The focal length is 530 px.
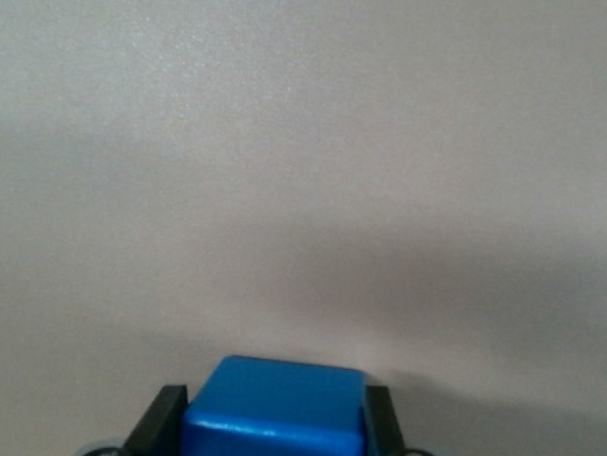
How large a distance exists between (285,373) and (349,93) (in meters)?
0.09

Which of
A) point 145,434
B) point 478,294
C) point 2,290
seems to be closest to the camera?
point 145,434

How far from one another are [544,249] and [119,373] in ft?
0.51

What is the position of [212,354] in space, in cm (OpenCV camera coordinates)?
(-3.2, 4.5, 18.9)

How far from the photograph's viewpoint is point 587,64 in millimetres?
164

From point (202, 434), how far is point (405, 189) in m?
0.10

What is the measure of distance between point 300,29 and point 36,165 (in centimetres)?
10.6

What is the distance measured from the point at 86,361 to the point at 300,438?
0.332 ft

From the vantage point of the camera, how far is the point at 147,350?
0.629 ft

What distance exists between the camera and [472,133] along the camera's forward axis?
17.0 centimetres

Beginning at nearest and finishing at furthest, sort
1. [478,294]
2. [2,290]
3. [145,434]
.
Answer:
[145,434]
[478,294]
[2,290]

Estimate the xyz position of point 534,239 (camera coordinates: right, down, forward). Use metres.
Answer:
(0.075, 0.004, 0.171)

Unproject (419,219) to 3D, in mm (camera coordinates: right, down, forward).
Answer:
(39, -3, 175)

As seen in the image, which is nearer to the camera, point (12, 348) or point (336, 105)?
point (336, 105)

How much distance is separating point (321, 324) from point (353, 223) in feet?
0.12

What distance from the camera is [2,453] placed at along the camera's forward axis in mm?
204

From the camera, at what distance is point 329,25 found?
17.3cm

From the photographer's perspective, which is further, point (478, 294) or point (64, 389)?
point (64, 389)

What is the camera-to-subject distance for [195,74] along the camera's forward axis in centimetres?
18.0

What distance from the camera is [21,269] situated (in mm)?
195

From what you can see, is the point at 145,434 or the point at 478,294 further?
the point at 478,294

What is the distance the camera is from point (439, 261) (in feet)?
0.58

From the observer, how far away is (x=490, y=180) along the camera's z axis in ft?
0.56
